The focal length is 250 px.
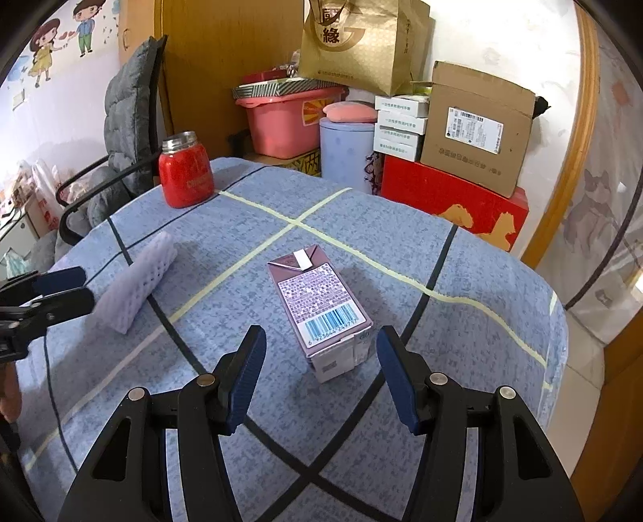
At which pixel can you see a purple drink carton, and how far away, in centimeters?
(322, 311), 12.5 centimeters

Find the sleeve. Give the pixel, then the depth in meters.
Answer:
[139, 283], 0.181 meters

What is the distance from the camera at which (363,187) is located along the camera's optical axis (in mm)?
692

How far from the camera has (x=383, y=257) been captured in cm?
22.9

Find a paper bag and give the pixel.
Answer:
(357,40)

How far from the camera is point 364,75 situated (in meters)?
0.442

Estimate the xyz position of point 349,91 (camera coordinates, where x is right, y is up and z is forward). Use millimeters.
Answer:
(102, 624, 694)

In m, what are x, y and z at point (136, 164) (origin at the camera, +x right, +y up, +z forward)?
(-0.382, 0.220, 0.373)

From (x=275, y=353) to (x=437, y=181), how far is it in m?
0.548

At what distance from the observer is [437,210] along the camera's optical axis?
566mm

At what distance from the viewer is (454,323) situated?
0.170 metres

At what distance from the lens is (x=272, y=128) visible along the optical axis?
61.6 centimetres

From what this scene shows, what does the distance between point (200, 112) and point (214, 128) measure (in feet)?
0.253

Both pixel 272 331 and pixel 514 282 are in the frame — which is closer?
pixel 272 331

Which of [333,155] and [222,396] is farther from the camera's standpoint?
[333,155]

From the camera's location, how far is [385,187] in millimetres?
630

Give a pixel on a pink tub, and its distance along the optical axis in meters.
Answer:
(291,121), 0.607 meters

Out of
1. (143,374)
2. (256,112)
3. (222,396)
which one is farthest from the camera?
(256,112)

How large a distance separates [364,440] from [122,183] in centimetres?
60.9

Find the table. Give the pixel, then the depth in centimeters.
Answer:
(482,321), 16.7 centimeters

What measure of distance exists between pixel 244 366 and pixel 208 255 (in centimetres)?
17.8

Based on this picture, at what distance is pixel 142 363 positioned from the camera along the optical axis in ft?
0.484
